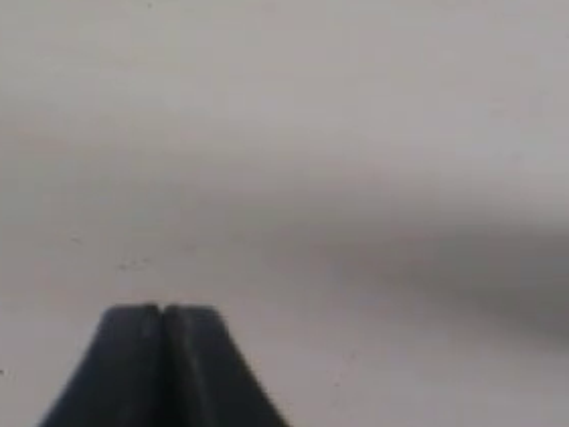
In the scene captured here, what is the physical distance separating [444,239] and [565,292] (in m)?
0.050

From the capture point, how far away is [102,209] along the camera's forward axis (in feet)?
1.321

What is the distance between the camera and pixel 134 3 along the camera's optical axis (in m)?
0.539

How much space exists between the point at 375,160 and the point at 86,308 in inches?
6.46

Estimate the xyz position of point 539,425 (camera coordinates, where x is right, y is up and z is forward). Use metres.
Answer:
(0.085, -0.071, 0.362)

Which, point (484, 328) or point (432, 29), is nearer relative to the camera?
point (484, 328)

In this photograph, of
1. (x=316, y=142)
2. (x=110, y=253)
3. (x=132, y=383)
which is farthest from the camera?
(x=316, y=142)

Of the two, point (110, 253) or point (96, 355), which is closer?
point (96, 355)

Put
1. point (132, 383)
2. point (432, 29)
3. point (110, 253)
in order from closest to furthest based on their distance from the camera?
point (132, 383)
point (110, 253)
point (432, 29)

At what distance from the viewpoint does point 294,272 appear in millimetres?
396

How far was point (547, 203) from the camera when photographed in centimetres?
46.3

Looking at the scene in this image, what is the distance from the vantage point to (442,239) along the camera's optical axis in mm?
429

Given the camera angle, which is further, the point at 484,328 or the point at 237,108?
the point at 237,108

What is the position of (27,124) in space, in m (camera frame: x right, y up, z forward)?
(-0.115, 0.039, 0.437)

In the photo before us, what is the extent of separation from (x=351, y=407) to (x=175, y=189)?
0.405ft

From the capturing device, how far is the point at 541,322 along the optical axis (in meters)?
0.402

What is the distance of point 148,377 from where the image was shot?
0.097 meters

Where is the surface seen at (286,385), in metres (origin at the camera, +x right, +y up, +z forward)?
(0.000, -0.058, 0.352)

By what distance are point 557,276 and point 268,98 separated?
0.155m

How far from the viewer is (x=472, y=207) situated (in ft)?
1.476

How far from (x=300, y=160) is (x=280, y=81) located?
6.6 cm

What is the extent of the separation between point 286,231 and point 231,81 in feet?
0.367

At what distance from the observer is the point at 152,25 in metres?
0.525
